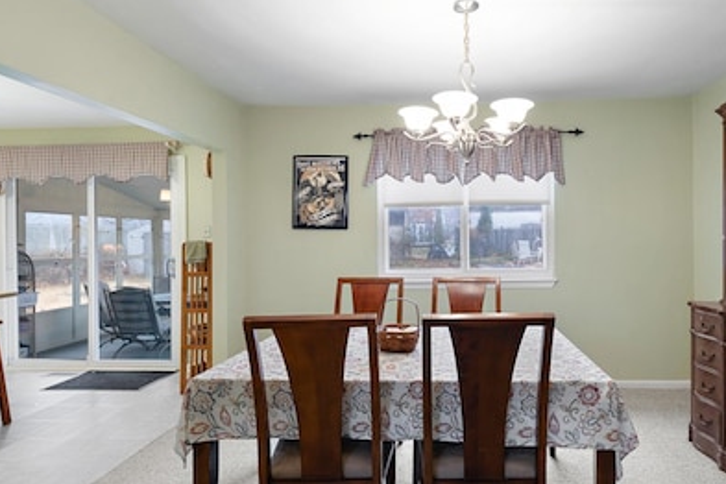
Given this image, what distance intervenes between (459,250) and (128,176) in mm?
3230

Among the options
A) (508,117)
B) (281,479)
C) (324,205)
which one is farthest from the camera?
(324,205)

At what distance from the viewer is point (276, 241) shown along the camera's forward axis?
15.4 feet

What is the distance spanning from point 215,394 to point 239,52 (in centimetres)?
228

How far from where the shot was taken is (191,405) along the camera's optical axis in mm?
1981

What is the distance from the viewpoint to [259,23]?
296 cm

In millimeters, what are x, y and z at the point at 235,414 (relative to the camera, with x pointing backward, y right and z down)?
(-1958, -452, 634)

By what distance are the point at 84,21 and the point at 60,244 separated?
136 inches

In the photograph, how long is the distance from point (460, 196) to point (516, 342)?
293cm

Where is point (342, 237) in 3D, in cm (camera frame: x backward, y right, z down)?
(-459, -15, -4)

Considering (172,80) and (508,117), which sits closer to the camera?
(508,117)

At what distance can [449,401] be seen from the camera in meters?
1.83

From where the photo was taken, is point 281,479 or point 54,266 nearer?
point 281,479

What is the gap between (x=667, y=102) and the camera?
13.3 feet

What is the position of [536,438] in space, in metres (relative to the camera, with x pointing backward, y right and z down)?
(-1.70, 0.60, 0.68)

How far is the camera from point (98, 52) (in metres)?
3.00

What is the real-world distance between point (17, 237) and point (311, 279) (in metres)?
3.22

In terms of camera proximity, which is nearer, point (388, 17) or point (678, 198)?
point (388, 17)

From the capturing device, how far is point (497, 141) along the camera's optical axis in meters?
2.65

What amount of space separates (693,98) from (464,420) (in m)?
3.75

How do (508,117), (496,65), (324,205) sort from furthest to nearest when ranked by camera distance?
(324,205) → (496,65) → (508,117)

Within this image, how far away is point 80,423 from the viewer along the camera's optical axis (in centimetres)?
393

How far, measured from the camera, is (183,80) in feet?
12.6
